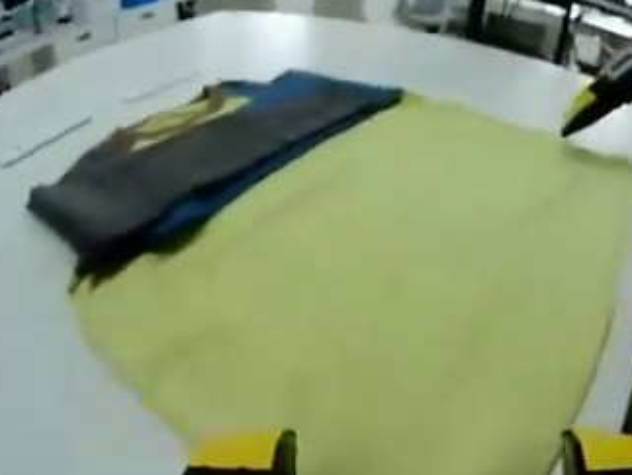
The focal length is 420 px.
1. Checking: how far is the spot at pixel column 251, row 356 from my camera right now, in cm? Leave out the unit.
17.2
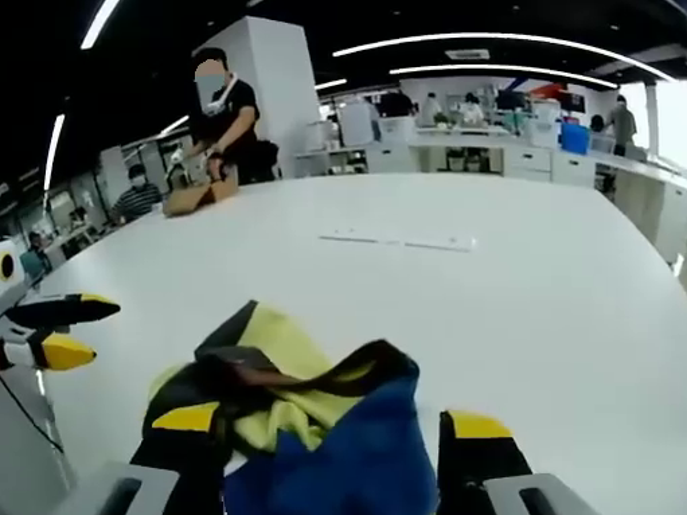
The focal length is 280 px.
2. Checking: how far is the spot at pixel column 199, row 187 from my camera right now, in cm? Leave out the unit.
115.5
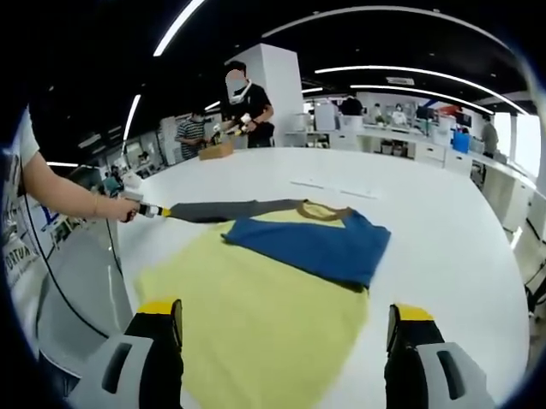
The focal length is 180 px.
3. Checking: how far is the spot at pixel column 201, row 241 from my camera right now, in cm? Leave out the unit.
37.0
